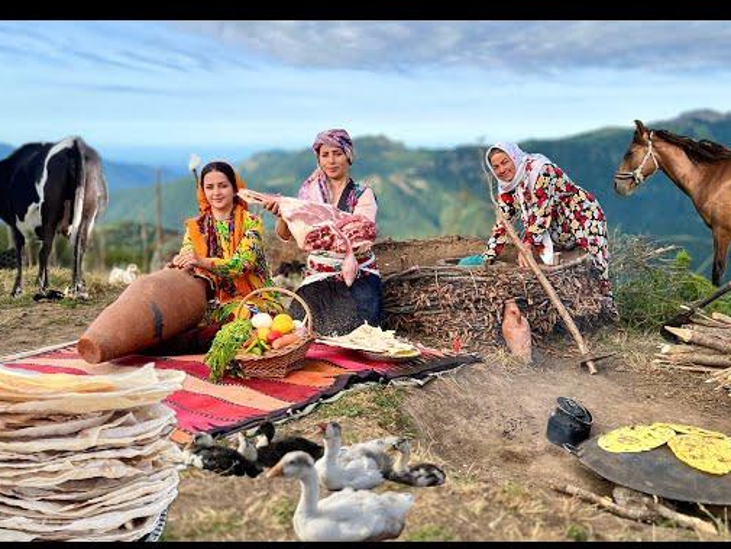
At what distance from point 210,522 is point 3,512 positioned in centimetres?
81

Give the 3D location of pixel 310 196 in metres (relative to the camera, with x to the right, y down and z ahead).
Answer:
(-0.43, -0.62, 6.64)

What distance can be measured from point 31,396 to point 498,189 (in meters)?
5.06

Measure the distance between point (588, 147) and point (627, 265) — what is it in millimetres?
5382

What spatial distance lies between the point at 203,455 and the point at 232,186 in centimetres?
259

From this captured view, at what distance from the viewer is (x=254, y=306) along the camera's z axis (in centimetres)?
604

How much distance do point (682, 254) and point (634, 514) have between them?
4.68 metres

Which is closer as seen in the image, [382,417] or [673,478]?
[673,478]

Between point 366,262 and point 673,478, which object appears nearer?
point 673,478

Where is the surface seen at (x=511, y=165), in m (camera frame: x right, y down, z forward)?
(1.24, -0.92, 7.11)

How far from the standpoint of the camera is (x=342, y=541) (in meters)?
3.20

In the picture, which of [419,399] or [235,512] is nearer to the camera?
[235,512]

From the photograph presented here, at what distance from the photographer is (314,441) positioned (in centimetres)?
455

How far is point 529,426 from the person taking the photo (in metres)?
5.64

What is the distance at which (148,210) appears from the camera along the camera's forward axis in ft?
37.0

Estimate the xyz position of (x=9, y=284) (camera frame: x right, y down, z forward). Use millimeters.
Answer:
(-3951, 113, 9349)

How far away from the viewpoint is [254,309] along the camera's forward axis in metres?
6.02

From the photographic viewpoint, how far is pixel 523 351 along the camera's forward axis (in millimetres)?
6817

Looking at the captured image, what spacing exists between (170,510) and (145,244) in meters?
9.11

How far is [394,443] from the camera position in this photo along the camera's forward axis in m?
4.11

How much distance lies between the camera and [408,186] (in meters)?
18.4

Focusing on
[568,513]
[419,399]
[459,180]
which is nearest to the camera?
[568,513]

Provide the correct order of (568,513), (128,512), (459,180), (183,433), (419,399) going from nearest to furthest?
1. (128,512)
2. (568,513)
3. (183,433)
4. (419,399)
5. (459,180)
